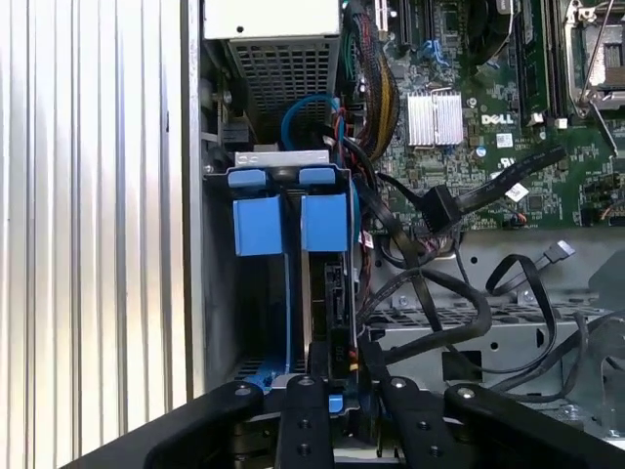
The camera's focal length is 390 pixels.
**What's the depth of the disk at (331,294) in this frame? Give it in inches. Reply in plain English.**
The disk at (331,294) sits 7.2 inches from the camera.

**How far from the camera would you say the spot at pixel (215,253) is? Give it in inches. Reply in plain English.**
The z-distance from the camera to the spot at pixel (215,253) is 7.9 inches.

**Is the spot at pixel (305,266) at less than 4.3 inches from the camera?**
Nope

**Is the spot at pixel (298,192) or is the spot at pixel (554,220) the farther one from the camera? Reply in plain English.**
As for the spot at pixel (298,192) and the spot at pixel (554,220), the farther away is the spot at pixel (554,220).

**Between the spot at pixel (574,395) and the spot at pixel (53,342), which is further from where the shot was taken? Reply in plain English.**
Checking the spot at pixel (53,342) against the spot at pixel (574,395), the farther from the camera turns out to be the spot at pixel (53,342).

